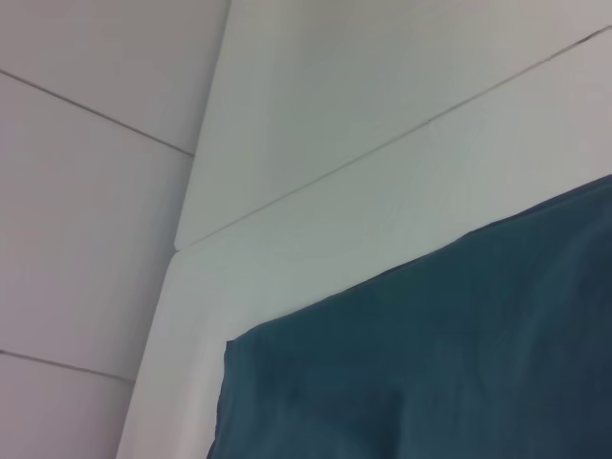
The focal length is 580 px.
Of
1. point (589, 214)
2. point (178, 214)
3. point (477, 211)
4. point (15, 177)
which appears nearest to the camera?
point (589, 214)

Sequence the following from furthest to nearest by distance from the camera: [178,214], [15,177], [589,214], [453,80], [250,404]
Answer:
1. [178,214]
2. [15,177]
3. [250,404]
4. [453,80]
5. [589,214]

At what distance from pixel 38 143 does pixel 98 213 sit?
13.8 cm

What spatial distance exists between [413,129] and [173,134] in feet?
2.087

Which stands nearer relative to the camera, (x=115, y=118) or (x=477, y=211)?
(x=477, y=211)

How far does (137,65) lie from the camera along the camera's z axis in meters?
1.018

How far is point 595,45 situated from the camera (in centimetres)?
36.8

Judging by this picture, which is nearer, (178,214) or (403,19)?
(403,19)

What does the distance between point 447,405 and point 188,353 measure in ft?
1.495

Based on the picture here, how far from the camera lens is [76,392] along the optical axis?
889 mm

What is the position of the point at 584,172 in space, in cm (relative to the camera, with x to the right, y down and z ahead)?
(16.0, -3.5, 34.3)

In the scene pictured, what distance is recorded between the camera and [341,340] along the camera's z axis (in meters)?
0.474

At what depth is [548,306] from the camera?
0.330 m

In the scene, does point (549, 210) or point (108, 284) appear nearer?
point (549, 210)

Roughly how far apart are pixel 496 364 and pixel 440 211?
0.130 metres

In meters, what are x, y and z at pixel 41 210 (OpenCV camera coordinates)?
(-0.415, -0.033, 0.898)

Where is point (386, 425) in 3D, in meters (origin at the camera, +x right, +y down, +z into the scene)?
(0.052, 0.135, 0.407)

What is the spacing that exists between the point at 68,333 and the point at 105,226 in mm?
177

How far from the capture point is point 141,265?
967 millimetres

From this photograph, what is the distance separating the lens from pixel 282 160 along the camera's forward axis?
705 millimetres

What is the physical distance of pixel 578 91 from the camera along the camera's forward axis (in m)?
0.368

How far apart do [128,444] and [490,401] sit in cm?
63.3

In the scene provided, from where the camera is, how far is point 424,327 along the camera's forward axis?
0.408m
